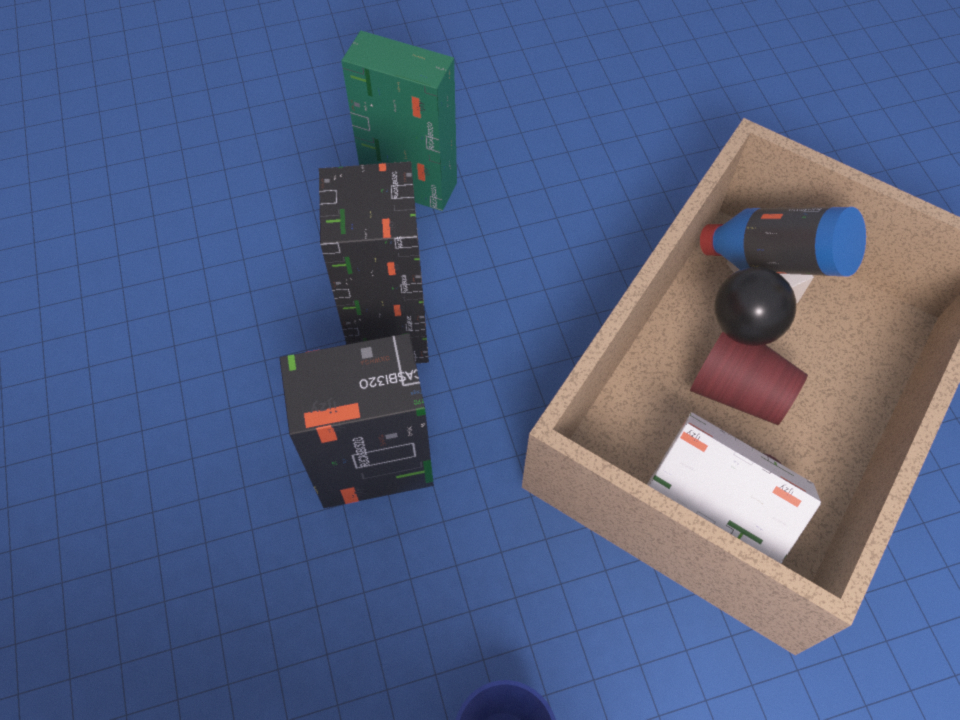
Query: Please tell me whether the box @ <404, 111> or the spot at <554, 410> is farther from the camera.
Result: The box @ <404, 111>.
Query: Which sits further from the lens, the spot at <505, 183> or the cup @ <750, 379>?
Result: The spot at <505, 183>.
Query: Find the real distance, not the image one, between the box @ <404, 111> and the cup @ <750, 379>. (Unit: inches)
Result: About 15.3 inches.
